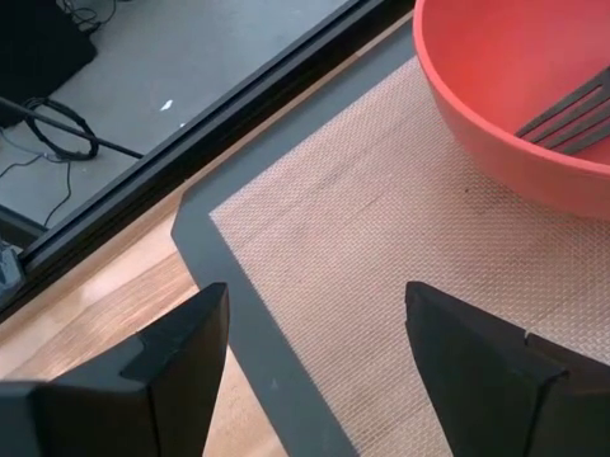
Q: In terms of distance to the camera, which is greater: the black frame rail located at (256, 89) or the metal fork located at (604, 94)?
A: the black frame rail
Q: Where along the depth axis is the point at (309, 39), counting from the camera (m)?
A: roughly 0.254 m
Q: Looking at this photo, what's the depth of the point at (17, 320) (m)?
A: roughly 0.249 m
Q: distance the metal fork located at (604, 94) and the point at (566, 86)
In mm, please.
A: roughly 25 mm
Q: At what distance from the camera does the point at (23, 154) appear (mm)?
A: roughly 1748 mm
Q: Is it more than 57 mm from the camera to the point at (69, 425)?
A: no
